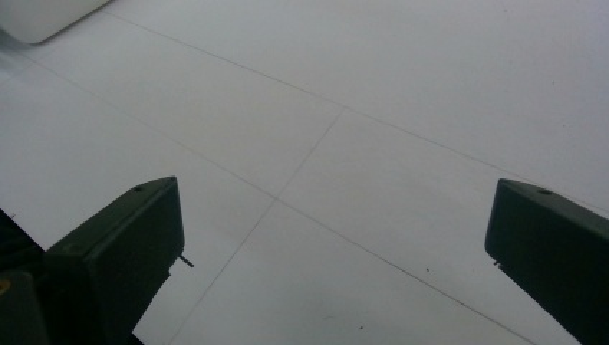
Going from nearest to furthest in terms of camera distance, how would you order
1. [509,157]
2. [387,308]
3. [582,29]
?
[387,308] < [509,157] < [582,29]

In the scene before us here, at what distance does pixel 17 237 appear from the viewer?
211 mm

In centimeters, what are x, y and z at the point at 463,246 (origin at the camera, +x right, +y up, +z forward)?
(9.3, -4.3, 18.1)

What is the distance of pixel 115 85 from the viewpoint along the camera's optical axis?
285 millimetres

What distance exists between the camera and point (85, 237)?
6.1 cm

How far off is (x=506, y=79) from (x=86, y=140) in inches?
13.39

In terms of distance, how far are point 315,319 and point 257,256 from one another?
49 mm

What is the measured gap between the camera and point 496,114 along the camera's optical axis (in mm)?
228

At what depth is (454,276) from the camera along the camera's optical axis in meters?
0.17

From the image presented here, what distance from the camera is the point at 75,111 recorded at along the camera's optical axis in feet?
0.89

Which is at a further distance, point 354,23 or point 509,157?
point 354,23

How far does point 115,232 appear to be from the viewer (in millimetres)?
63

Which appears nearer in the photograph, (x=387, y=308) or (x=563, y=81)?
(x=387, y=308)

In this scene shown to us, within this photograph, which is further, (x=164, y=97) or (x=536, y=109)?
(x=164, y=97)

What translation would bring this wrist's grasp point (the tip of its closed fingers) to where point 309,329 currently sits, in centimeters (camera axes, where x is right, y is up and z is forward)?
(-0.6, -7.8, 5.4)

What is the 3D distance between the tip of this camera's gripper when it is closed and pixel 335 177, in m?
0.10

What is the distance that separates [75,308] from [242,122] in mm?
201

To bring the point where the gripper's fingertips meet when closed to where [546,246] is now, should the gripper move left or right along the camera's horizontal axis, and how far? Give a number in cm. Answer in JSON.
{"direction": "right", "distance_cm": 5.0}

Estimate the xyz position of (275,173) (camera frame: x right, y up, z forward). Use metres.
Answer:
(-0.020, -0.001, 0.220)

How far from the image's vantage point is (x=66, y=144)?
0.25 m

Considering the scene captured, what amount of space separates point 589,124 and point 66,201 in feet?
1.23

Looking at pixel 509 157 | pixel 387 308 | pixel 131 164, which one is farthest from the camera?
pixel 131 164

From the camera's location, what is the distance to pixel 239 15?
1.065ft

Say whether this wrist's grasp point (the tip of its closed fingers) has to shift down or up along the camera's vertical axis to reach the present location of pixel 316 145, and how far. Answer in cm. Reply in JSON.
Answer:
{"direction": "up", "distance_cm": 2.6}

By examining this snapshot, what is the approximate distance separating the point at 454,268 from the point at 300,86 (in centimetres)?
17.5

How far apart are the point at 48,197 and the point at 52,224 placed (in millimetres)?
25

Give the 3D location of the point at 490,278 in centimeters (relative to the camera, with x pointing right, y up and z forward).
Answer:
(10.3, -5.8, 17.1)
